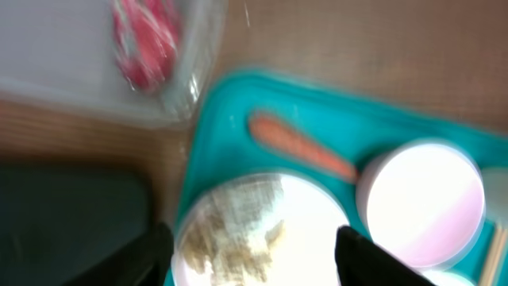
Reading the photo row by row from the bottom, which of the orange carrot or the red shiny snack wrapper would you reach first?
the orange carrot
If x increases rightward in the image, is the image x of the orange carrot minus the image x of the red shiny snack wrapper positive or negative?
positive
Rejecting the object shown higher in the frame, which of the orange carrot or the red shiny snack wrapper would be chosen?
the orange carrot
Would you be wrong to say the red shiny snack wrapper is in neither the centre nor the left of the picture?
yes
